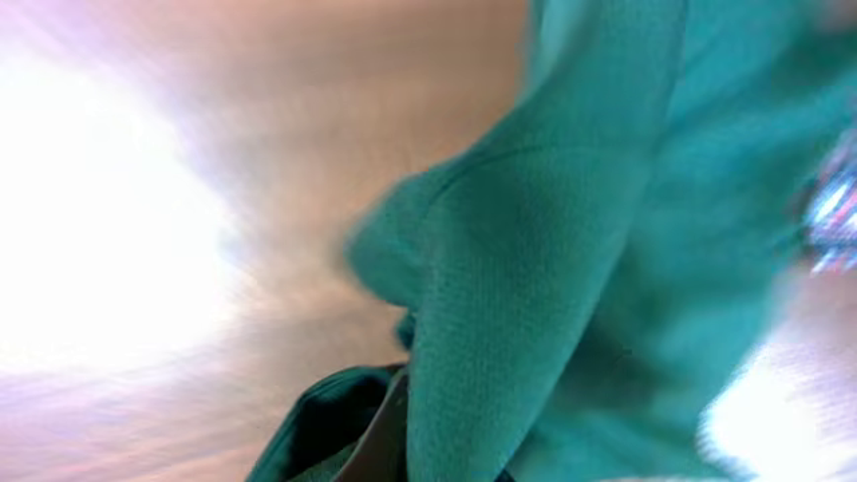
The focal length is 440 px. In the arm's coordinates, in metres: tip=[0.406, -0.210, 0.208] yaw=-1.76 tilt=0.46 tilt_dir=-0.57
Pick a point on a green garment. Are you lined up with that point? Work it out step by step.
Green garment: at (632, 293)
Spot straight below the gripper: (371, 281)
Offset right in the image ≈ 0.209 m
Offset up in the image ≈ -0.014 m
Image right, in the arm's axes = (cos(yaw), sin(yaw)) = (cos(-1.76), sin(-1.76)) = (-0.188, -0.982)
Image up, in the arm's axes = (-sin(yaw), cos(yaw)) = (0.982, -0.188)
Move = offset right × image right + offset up × image up = 0.209 × (-0.188, -0.982) + (-0.014) × (0.982, -0.188) = (-0.053, -0.203) m
Goal = tip + move = (0.406, -0.210) + (-0.053, -0.203) = (0.353, -0.413) m
Distance to move = √((-0.053)² + (-0.203)²) = 0.210 m
Lined up (within 0.02 m)? 0.210 ≥ 0.02, so no
